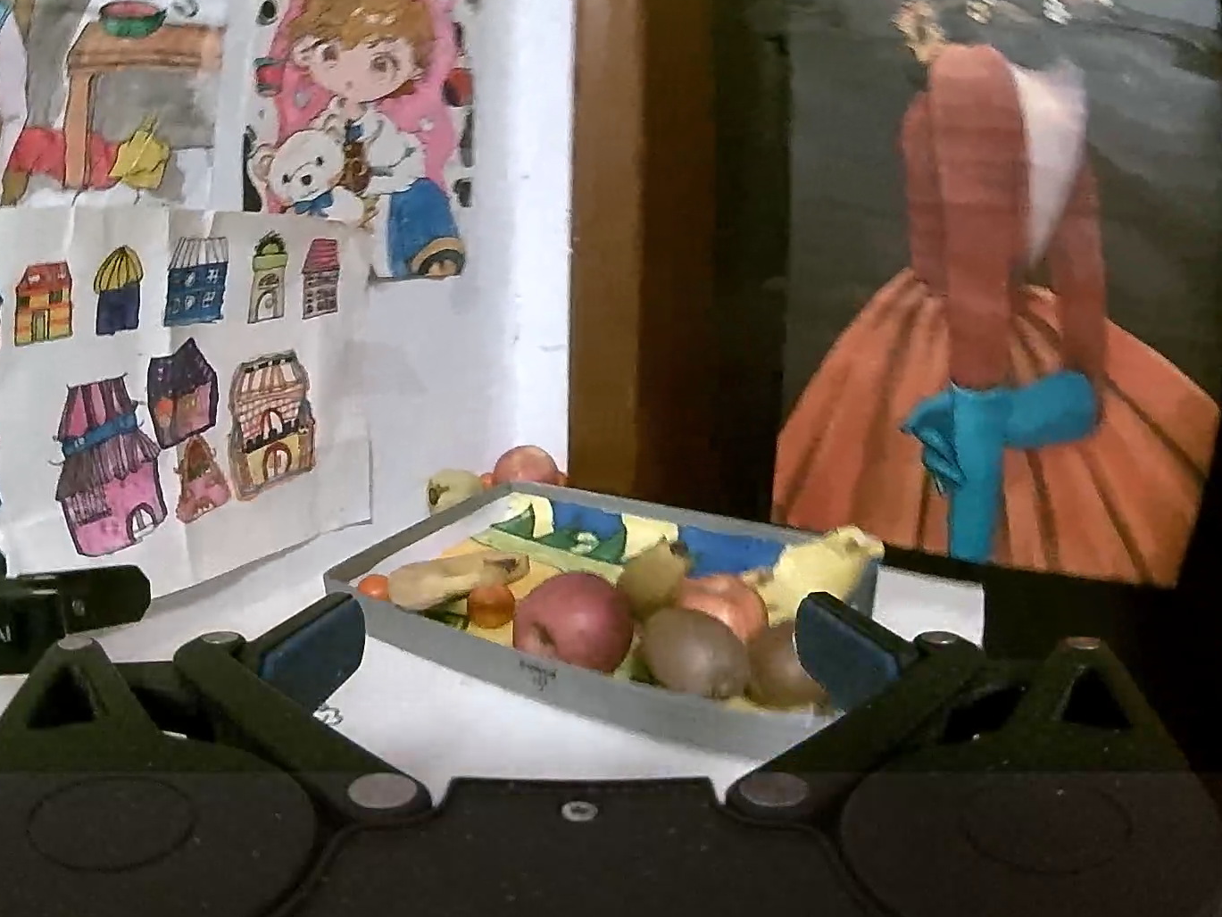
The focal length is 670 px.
- width across the apple: 2.7 in
- line length the poster at column 1001, row 270 to the gray tray at column 600, row 685: 26.2 in
